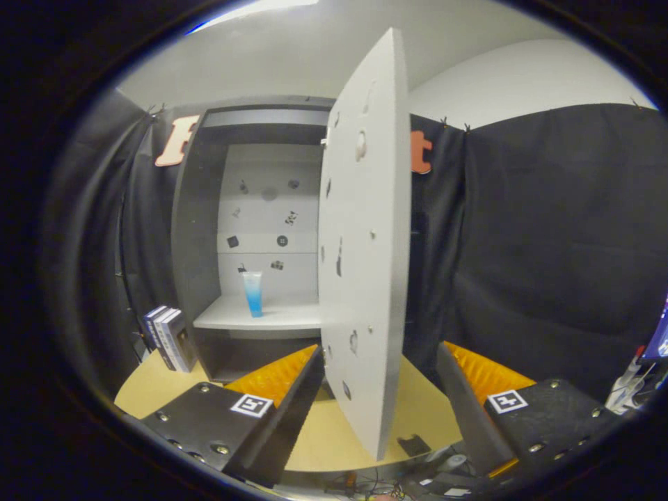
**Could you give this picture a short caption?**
Robot gripper facing an open cabinet

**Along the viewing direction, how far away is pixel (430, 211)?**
41.6 inches

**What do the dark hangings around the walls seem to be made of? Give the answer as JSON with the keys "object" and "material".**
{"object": "dark hangings", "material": "fabric"}

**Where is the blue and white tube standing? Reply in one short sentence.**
It is standing on the white shelf inside the cabinet.

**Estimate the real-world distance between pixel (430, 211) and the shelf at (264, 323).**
37.4 inches

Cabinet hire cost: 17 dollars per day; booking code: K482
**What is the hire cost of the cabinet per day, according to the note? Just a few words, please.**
17 dollars per day

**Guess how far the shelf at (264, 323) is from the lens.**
20.2 inches

